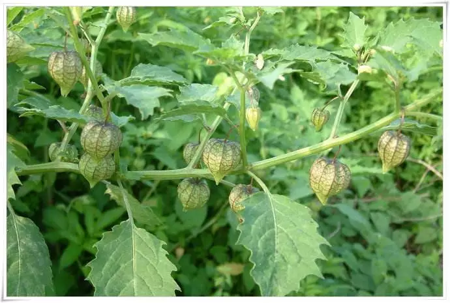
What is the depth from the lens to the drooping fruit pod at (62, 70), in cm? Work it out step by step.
Edge pixels: (65, 50), (65, 96)
Real size across the view ≈ 2.6 cm
Size in pixels = 96 - 50 = 46 px
Focal length ≈ 600 px
Distance from the camera = focal length * real size / size in pixels = 600 * 2.6 / 46 = 33.9 cm
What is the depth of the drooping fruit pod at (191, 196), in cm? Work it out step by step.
Edge pixels: (192, 177), (192, 209)
Real size across the view ≈ 2.0 cm
Size in pixels = 209 - 177 = 32 px
Distance from the camera = focal length * real size / size in pixels = 600 * 2.0 / 32 = 37.5 cm
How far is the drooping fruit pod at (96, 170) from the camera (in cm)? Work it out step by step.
Edge pixels: (78, 169), (115, 169)
Real size across the view ≈ 2.1 cm
Size in pixels = 115 - 78 = 37 px
Distance from the camera = focal length * real size / size in pixels = 600 * 2.1 / 37 = 34.1 cm
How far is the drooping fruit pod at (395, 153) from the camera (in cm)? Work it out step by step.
Edge pixels: (388, 130), (387, 171)
Real size across the view ≈ 2.4 cm
Size in pixels = sqrt((388 - 387)^2 + (171 - 130)^2) = 41 px
Distance from the camera = focal length * real size / size in pixels = 600 * 2.4 / 41 = 35.1 cm
